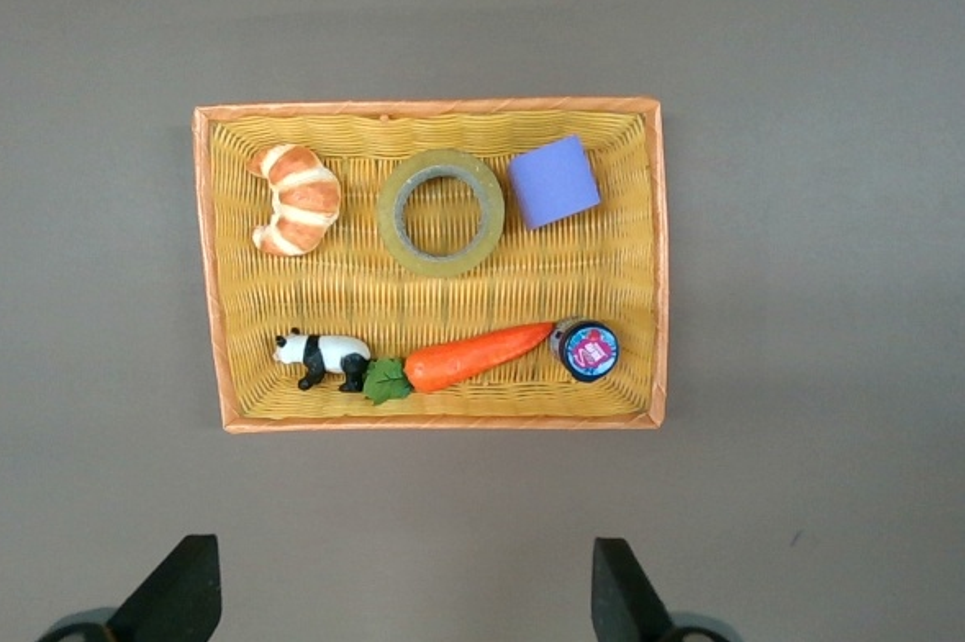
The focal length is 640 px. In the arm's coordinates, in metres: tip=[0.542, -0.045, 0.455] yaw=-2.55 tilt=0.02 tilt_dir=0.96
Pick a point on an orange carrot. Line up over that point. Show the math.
Orange carrot: at (443, 366)
Where the gripper would land: (444, 359)
Gap right in the picture ≈ 0.000 m
Gap up in the picture ≈ -0.006 m
Picture right, in the arm's axes = (cos(yaw), sin(yaw)) = (cos(-2.55), sin(-2.55)) = (-0.830, -0.558)
Picture up, in the arm's axes = (-sin(yaw), cos(yaw)) = (0.558, -0.830)
Move = gap right × picture right + gap up × picture up = 0.000 × (-0.830, -0.558) + (-0.006) × (0.558, -0.830) = (-0.003, 0.005) m
Goal = tip + move = (0.542, -0.045) + (-0.003, 0.005) = (0.539, -0.040) m
Length of the move = √((-0.003)² + 0.005²) = 0.006 m
Lined up before moving (within 0.02 m)? 0.006 < 0.02, so yes
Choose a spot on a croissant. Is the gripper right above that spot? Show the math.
Croissant: at (303, 189)
Where the gripper would land: (444, 359)
Gap right in the picture ≈ -0.118 m
Gap up in the picture ≈ 0.155 m
Picture right, in the arm's axes = (cos(yaw), sin(yaw)) = (cos(-2.55), sin(-2.55)) = (-0.830, -0.558)
Picture up, in the arm's axes = (-sin(yaw), cos(yaw)) = (0.558, -0.830)
Move = gap right × picture right + gap up × picture up = -0.118 × (-0.830, -0.558) + 0.155 × (0.558, -0.830) = (0.184, -0.063) m
Goal = tip + move = (0.542, -0.045) + (0.184, -0.063) = (0.726, -0.108) m
Length of the move = √(0.184² + (-0.063)²) = 0.194 m
Lined up (within 0.02 m)? 0.194 ≥ 0.02, so no
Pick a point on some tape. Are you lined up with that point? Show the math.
Tape: at (434, 164)
Where the gripper would land: (444, 359)
Gap right in the picture ≈ -0.003 m
Gap up in the picture ≈ 0.173 m
Picture right, in the arm's axes = (cos(yaw), sin(yaw)) = (cos(-2.55), sin(-2.55)) = (-0.830, -0.558)
Picture up, in the arm's axes = (-sin(yaw), cos(yaw)) = (0.558, -0.830)
Move = gap right × picture right + gap up × picture up = -0.003 × (-0.830, -0.558) + 0.173 × (0.558, -0.830) = (0.099, -0.142) m
Goal = tip + move = (0.542, -0.045) + (0.099, -0.142) = (0.641, -0.187) m
Length of the move = √(0.099² + (-0.142)²) = 0.173 m
Lined up (within 0.02 m)? 0.173 ≥ 0.02, so no
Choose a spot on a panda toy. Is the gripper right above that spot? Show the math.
Panda toy: at (321, 352)
Where the gripper would land: (444, 359)
Gap right in the picture ≈ -0.113 m
Gap up in the picture ≈ 0.008 m
Picture right, in the arm's axes = (cos(yaw), sin(yaw)) = (cos(-2.55), sin(-2.55)) = (-0.830, -0.558)
Picture up, in the arm's axes = (-sin(yaw), cos(yaw)) = (0.558, -0.830)
Move = gap right × picture right + gap up × picture up = -0.113 × (-0.830, -0.558) + 0.008 × (0.558, -0.830) = (0.098, 0.056) m
Goal = tip + move = (0.542, -0.045) + (0.098, 0.056) = (0.640, 0.011) m
Length of the move = √(0.098² + 0.056²) = 0.113 m
Lined up (within 0.02 m)? 0.113 ≥ 0.02, so no
